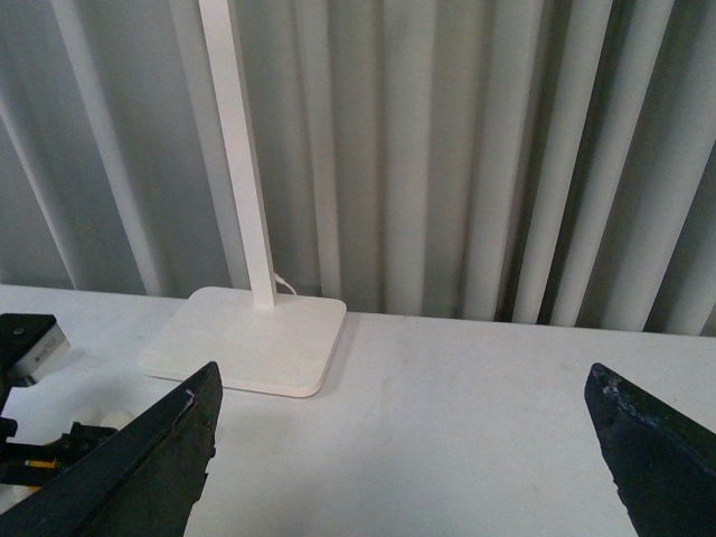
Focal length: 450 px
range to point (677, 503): 7.5 cm
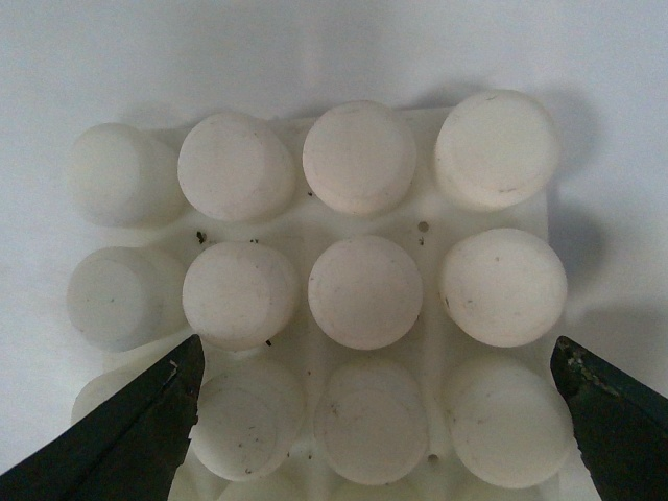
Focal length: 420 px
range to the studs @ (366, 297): 9.1 cm
